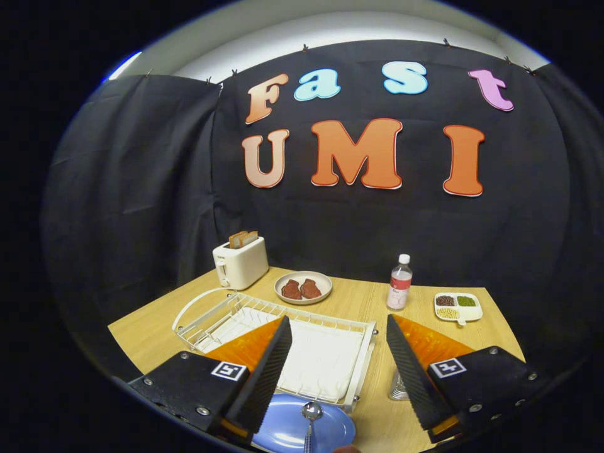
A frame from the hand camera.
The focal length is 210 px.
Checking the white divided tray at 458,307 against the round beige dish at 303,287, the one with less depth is the white divided tray.
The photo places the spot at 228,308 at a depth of 52.8 centimetres.
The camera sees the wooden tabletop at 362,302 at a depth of 54.9 centimetres.
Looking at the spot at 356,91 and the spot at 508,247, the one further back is the spot at 356,91.
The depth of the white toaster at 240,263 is 62.8 centimetres.
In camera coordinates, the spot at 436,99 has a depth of 46.9 centimetres.
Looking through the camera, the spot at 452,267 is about 57.0 centimetres away.
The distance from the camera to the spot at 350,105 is 63.1 centimetres.
